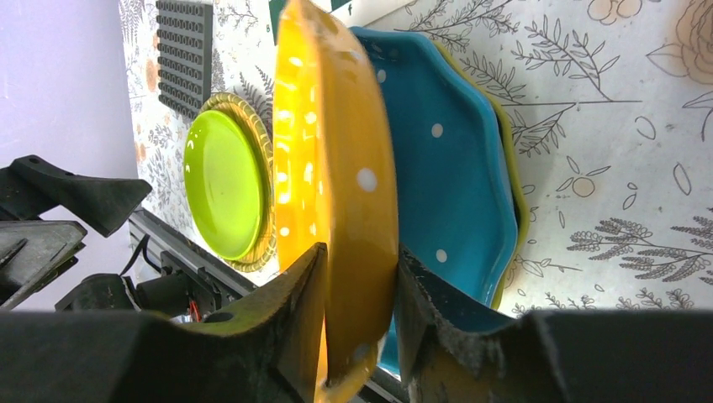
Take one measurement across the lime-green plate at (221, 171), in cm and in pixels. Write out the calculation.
Real size ≈ 14.7 cm
Edges: (209, 110), (238, 258)
Size in pixels = √((238 − 209)² + (258 − 110)²) = 151 px
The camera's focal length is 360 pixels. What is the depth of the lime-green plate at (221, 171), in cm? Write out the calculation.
Depth = focal length × real size / size in pixels = 360 × 14.7 / 151 = 35.0 cm
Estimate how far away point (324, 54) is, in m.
0.13
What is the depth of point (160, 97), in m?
0.48
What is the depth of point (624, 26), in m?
0.15
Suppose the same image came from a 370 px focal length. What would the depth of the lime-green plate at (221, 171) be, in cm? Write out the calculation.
Depth = focal length × real size / size in pixels = 370 × 14.7 / 151 = 36.0 cm
